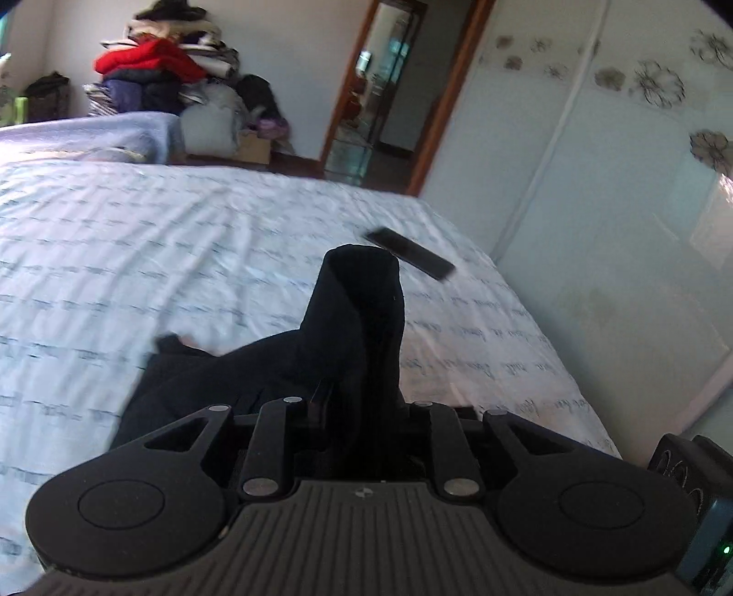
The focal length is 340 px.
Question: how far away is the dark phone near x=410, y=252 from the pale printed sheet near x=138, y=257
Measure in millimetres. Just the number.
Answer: 441

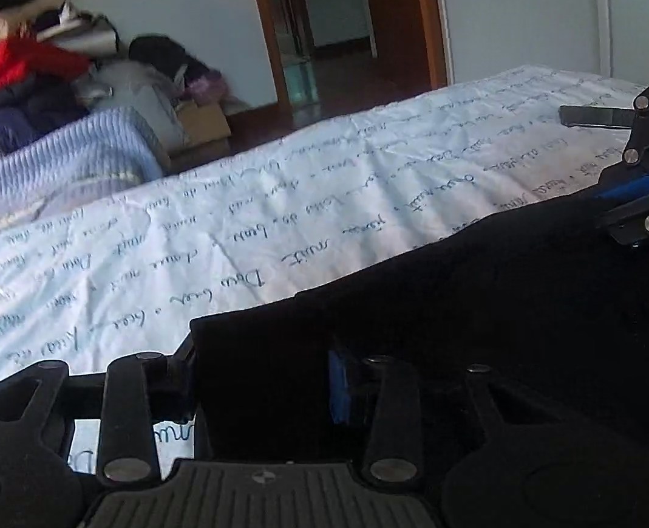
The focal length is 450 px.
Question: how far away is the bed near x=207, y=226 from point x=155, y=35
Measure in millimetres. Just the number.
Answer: 2045

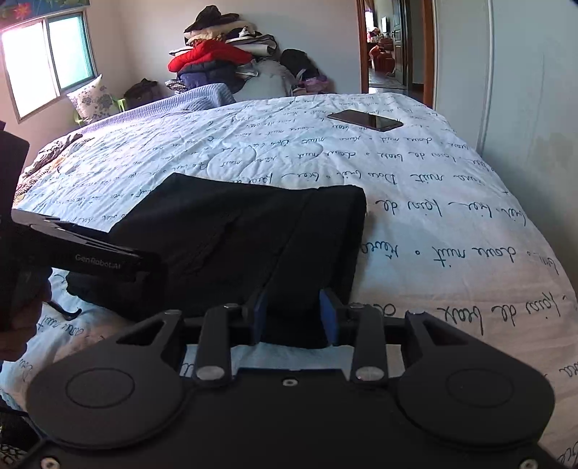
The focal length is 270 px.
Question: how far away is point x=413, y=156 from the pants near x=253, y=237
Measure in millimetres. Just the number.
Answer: 276

